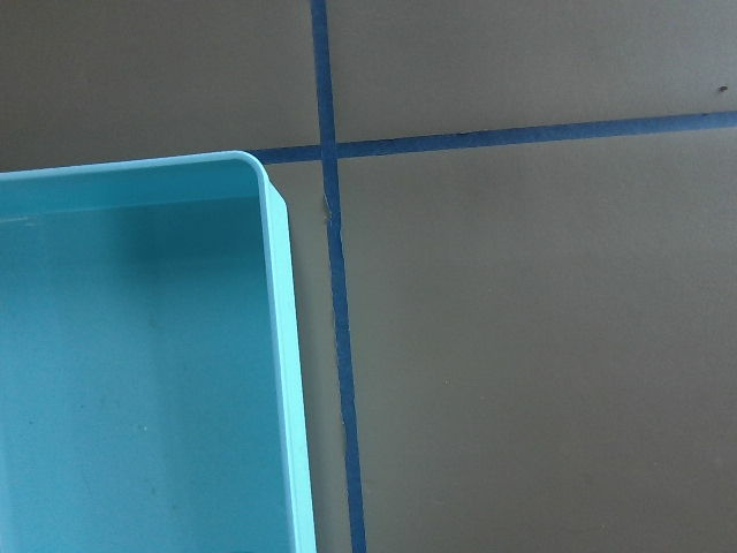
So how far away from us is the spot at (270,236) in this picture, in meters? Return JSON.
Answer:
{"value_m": 0.26}
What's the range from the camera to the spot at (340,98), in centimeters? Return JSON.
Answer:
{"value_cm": 35}
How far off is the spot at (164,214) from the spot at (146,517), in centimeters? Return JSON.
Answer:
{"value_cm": 21}
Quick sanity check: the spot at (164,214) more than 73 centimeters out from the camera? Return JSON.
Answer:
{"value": false}
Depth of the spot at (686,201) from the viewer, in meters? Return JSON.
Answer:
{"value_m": 0.35}
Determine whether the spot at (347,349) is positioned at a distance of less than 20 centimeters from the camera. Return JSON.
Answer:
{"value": false}
